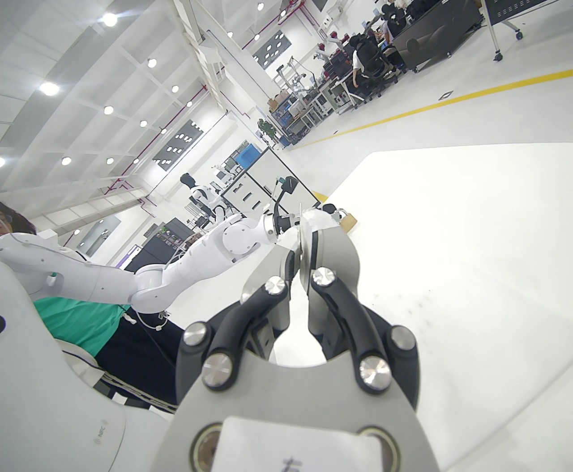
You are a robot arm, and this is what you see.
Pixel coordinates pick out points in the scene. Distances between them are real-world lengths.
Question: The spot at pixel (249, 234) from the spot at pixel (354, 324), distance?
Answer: roughly 484 mm

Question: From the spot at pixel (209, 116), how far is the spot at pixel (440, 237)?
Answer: roughly 7524 mm

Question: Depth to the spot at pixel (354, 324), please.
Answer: roughly 80 mm

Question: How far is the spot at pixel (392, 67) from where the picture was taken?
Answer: roughly 4120 mm

